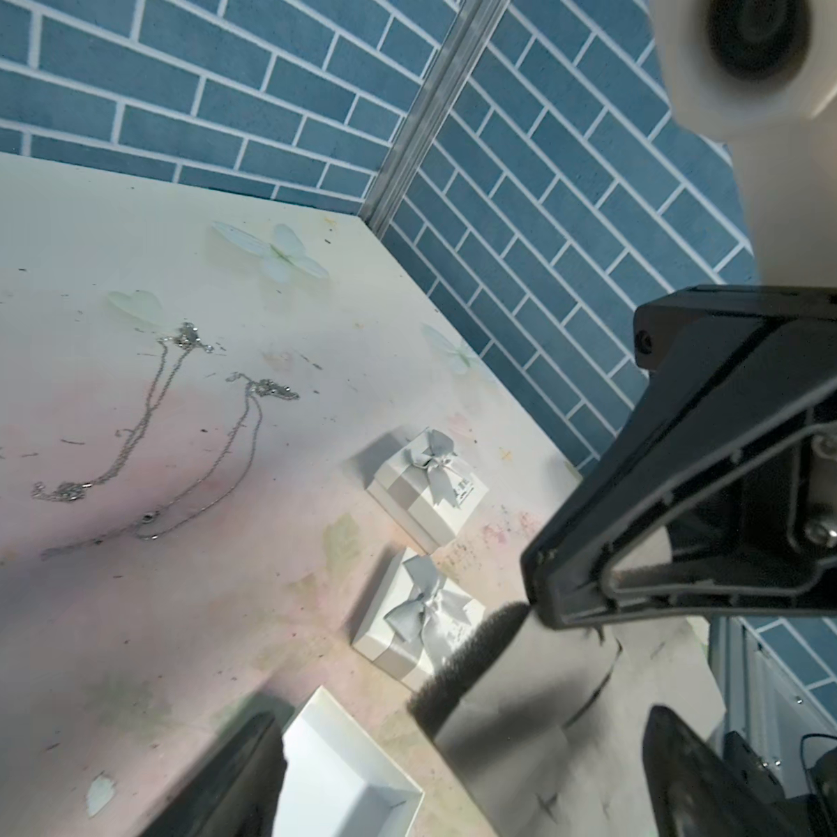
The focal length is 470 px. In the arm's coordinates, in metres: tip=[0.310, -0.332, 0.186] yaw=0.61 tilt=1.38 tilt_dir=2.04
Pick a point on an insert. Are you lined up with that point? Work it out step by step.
Insert: at (531, 697)
Where the gripper would land if lowered vertically: (461, 715)
Gap right in the image ≈ 0.012 m
Gap up in the image ≈ 0.003 m
Image right, in the arm's axes = (cos(yaw), sin(yaw)) = (cos(0.61), sin(0.61)) = (0.820, 0.573)
Image up, in the arm's axes = (-sin(yaw), cos(yaw)) = (-0.573, 0.820)
Move = gap right × image right + gap up × image up = 0.012 × (0.820, 0.573) + 0.003 × (-0.573, 0.820) = (0.008, 0.009) m
Target = tip + move = (0.310, -0.332) + (0.008, 0.009) = (0.318, -0.323) m
Distance to move = √(0.008² + 0.009²) = 0.012 m
Lined up (within 0.02 m)? 0.012 < 0.02, so yes
